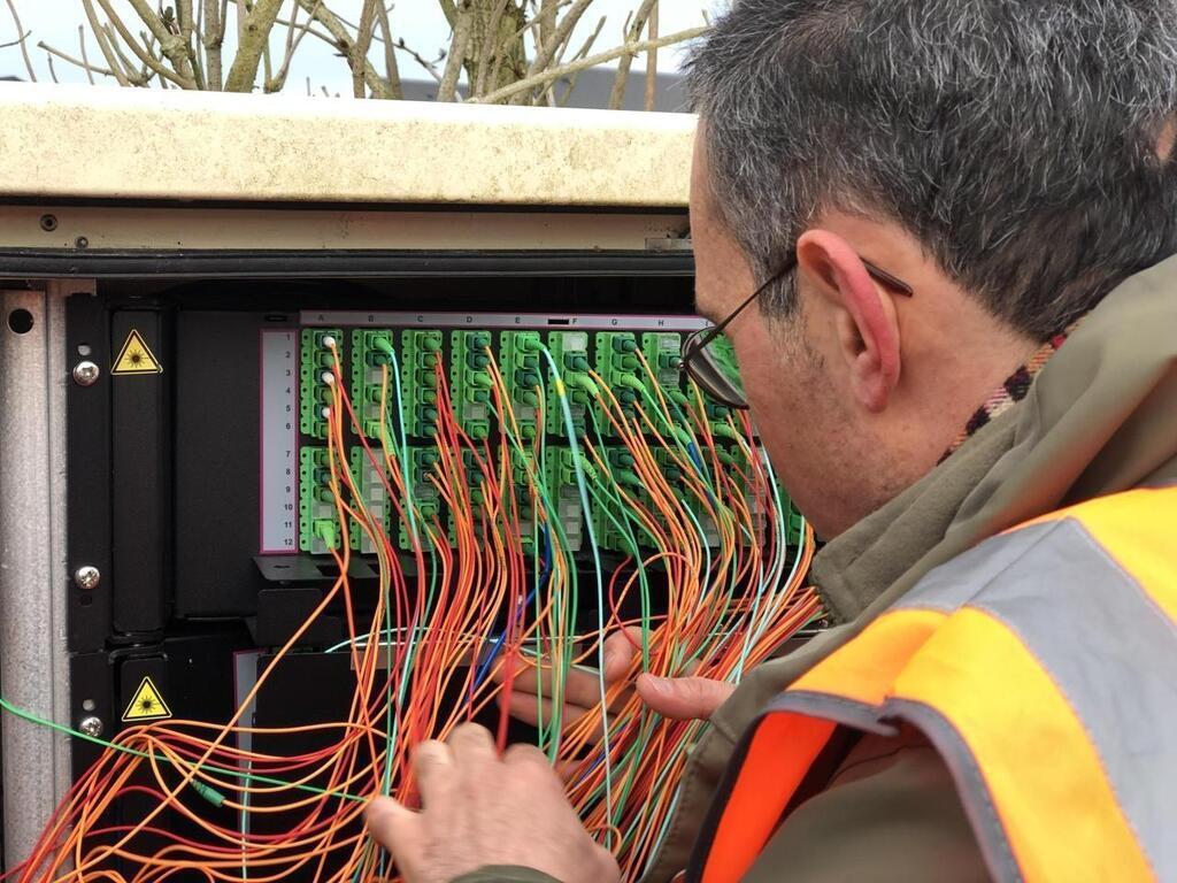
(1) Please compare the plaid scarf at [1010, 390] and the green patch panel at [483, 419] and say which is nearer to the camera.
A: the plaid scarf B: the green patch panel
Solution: A
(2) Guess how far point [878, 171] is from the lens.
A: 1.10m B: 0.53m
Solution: A
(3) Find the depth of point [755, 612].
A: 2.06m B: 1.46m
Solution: B
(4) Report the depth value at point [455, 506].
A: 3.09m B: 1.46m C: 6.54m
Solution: B
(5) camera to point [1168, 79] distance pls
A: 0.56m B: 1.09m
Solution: B
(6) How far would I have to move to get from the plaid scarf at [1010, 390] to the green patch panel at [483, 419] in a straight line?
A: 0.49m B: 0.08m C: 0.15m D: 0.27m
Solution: A
